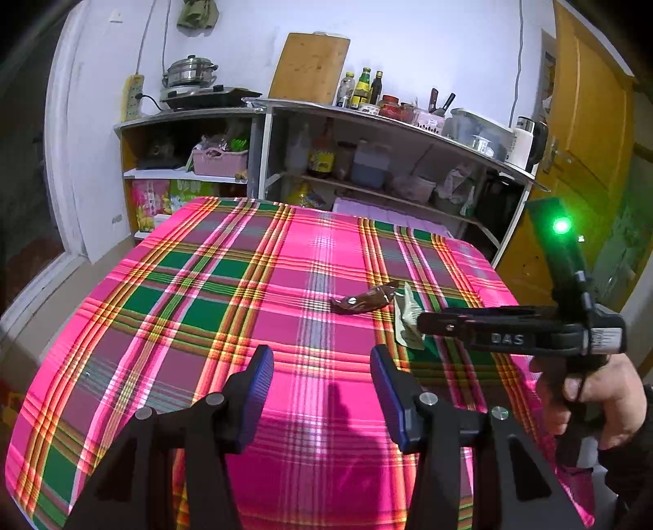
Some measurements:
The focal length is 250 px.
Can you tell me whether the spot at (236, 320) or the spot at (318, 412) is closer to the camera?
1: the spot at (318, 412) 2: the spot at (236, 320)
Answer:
1
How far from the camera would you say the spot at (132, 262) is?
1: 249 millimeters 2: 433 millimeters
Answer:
1
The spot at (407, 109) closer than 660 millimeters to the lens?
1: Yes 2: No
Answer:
2
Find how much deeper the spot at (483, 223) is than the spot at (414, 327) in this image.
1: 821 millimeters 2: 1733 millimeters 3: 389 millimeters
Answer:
1
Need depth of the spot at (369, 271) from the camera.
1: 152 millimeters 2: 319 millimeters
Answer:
2
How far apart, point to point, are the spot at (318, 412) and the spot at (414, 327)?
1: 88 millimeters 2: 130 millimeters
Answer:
2
